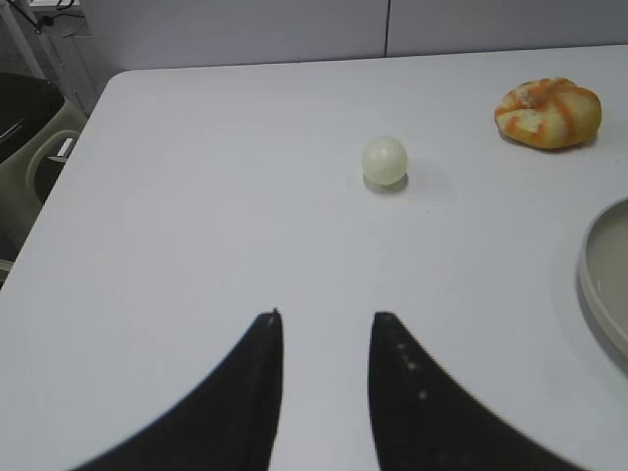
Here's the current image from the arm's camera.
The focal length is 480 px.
Checking: how far is the bread roll at pixel column 547, row 112 from my camera right now?
Answer: 48.3cm
Would point column 391, row 202 be farther from the viewpoint than point column 555, row 283? True or false?
Answer: true
Camera-wise, point column 129, row 294 or point column 120, row 62, which is closer?
Answer: point column 129, row 294
Of the pale ball at pixel column 385, row 160 and point column 602, row 405, which lies nearer to the camera?
Answer: point column 602, row 405
